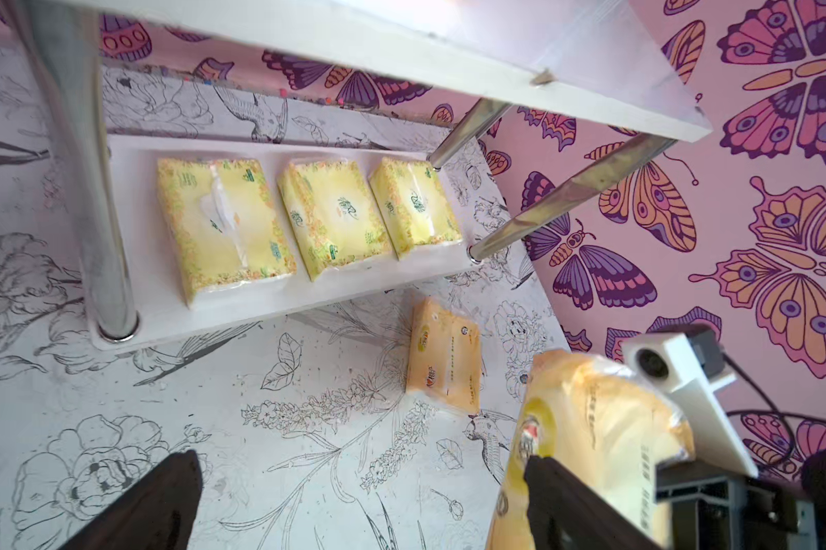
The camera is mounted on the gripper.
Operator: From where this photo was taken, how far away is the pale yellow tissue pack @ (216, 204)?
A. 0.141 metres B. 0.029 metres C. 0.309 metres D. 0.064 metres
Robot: C
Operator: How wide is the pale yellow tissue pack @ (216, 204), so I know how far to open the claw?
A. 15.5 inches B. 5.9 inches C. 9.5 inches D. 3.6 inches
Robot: D
